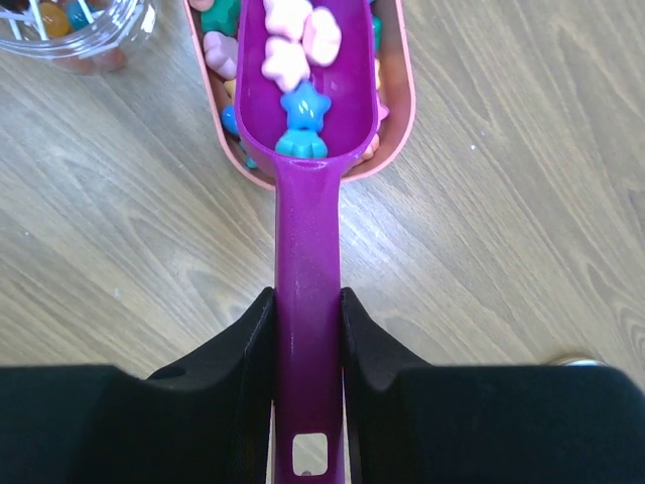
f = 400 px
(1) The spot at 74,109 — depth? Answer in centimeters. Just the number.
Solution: 21.1
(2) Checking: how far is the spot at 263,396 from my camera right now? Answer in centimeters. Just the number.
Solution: 10.2
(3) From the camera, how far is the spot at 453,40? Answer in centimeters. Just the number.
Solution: 24.4
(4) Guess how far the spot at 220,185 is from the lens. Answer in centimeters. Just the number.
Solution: 23.6
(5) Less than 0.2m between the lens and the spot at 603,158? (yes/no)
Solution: No.
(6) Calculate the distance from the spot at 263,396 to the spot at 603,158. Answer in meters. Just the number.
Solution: 0.305
